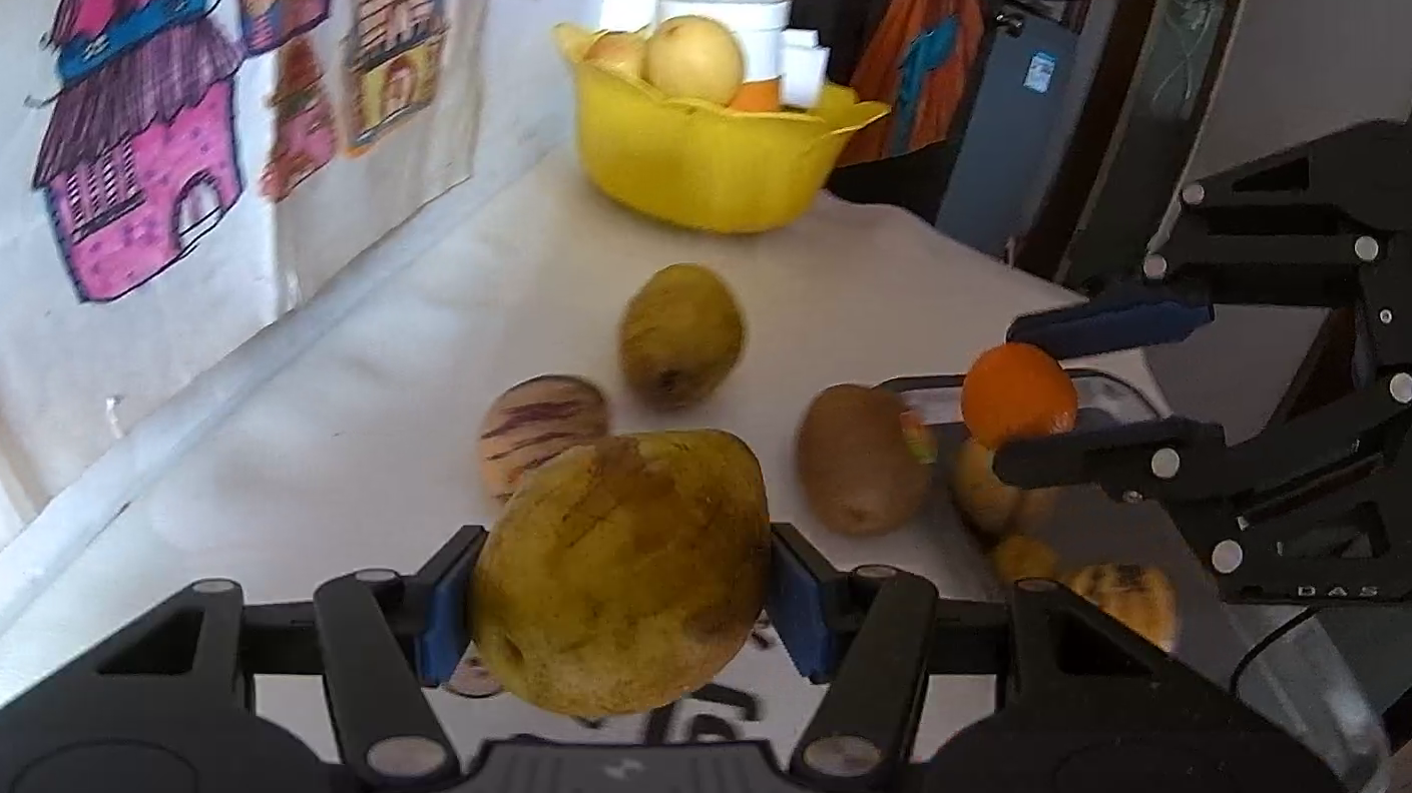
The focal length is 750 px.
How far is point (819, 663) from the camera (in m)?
0.103
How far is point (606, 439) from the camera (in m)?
0.133
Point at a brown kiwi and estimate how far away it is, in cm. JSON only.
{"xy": [857, 474], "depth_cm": 25.1}
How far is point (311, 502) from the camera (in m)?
0.236
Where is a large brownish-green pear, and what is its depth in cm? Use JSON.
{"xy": [623, 567], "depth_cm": 11.3}
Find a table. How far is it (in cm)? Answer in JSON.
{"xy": [377, 386], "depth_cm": 29.3}
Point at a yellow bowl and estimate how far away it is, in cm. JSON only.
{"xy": [696, 157], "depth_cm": 41.1}
